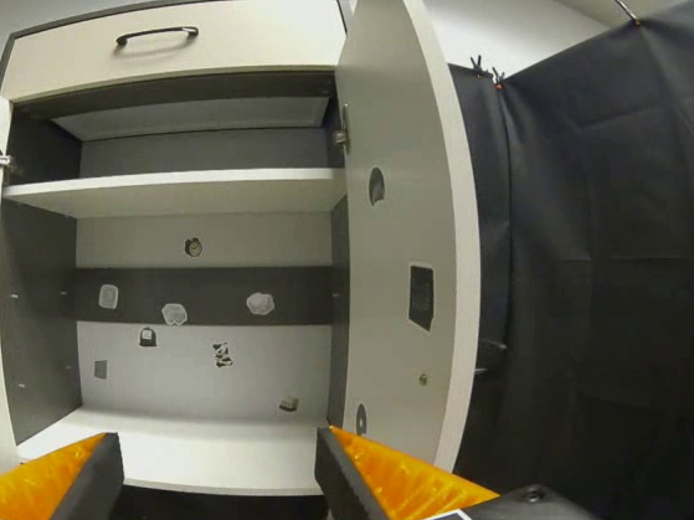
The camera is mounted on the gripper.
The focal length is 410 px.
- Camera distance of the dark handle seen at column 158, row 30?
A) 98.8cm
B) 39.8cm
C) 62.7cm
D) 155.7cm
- B)
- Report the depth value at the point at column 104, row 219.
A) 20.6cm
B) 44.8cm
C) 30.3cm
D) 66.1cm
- D)
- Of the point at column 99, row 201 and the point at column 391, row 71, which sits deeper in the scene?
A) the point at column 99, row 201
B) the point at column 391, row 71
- A)
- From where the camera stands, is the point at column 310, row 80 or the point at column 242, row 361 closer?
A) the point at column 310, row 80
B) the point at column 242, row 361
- A)
